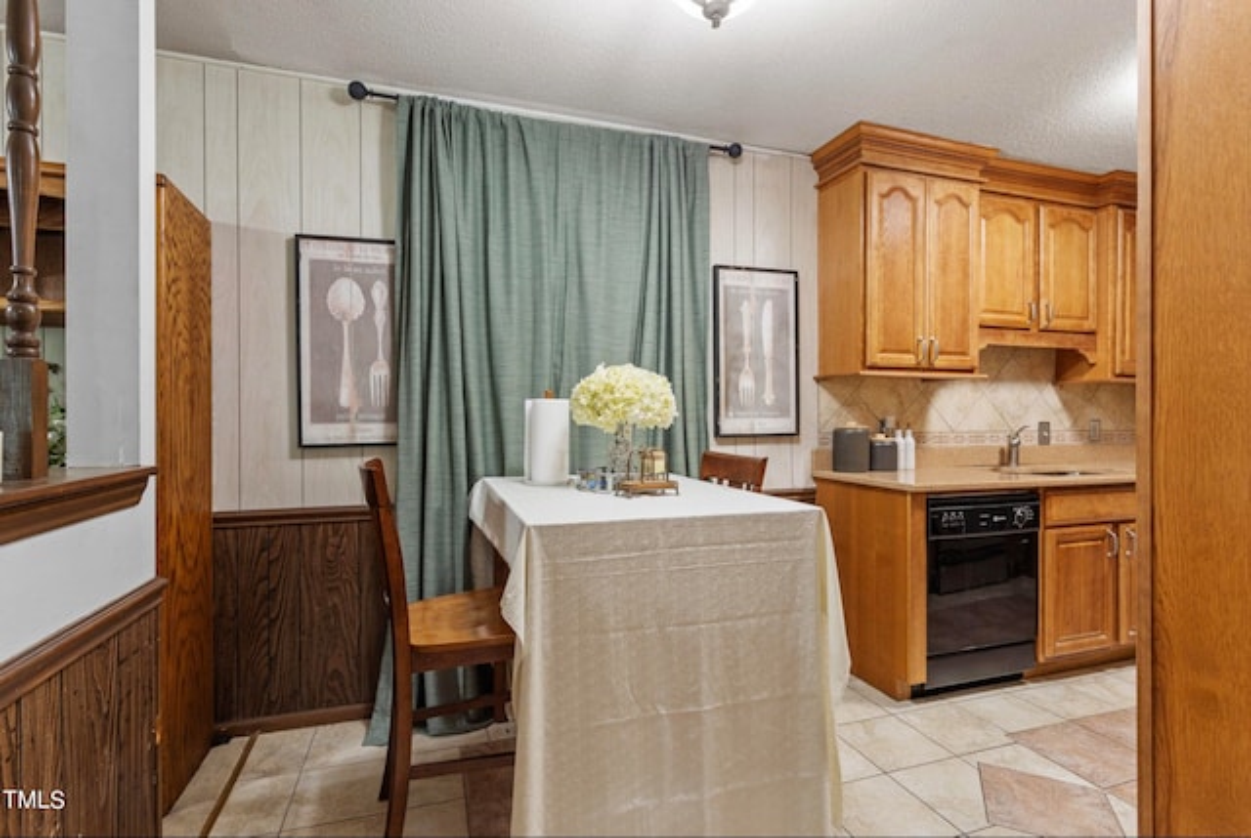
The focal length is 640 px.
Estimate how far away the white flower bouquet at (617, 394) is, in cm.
201.2
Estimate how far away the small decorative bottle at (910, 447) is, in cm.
320.9
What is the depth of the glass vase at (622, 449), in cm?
213.7
